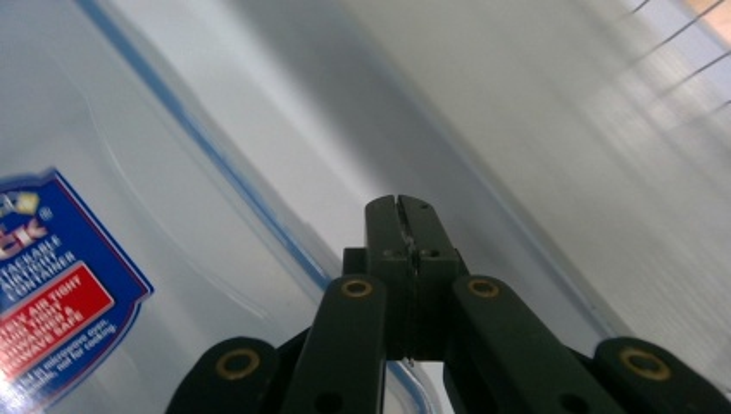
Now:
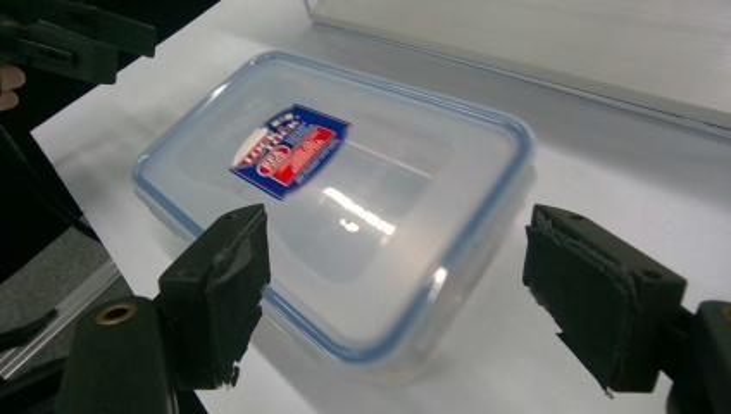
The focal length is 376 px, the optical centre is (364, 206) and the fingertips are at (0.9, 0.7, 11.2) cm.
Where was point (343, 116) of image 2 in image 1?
[140, 260]
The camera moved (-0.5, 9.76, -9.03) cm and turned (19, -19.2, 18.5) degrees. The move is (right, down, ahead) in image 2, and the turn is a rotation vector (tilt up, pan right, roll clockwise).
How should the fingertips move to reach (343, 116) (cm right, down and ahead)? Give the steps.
In image 1: (140, 260)
Lens distortion: small
Without the rotation = (140, 260) rotated by (-19, 19.2, -18.5) degrees = (316, 434)
Disparity in y = 434 - 116 = 318 px
Pixels from centre = 434 - 206 = 228 px
Depth = (focal length * move down - pixels from centre * move ahead) / disparity = (376 * 9.76 - 228 * (-9.03)) / 318 = (3669.76 - (-2058.84)) / 318 = 5728.6 / 318 = 18.0 cm
Right of the camera = (x - centre x) * depth / focal length = (343 - 364) * 18.0 / 376 = -1.0 cm
Down from the camera = (y - centre y) * depth / focal length = (116 - 206) * 18.0 / 376 = -4.3 cm
Offset = (right, down, depth) - fingertips = (-1.0, -4.3, 18.0) - (0.9, 0.7, 11.2) = (-1.9, -5.0, 6.8) cm
If I closed now, would that point be between the fingertips? no
